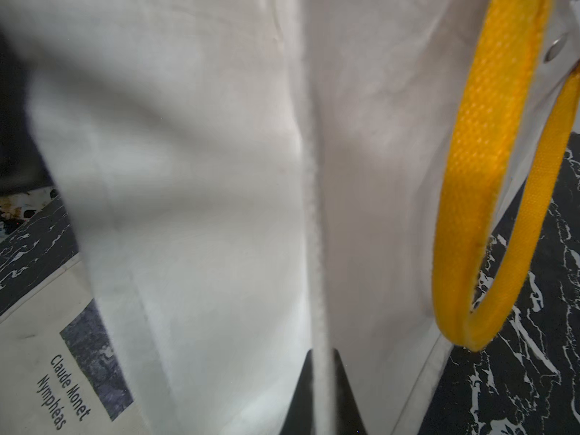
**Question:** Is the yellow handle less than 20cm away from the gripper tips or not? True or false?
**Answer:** true

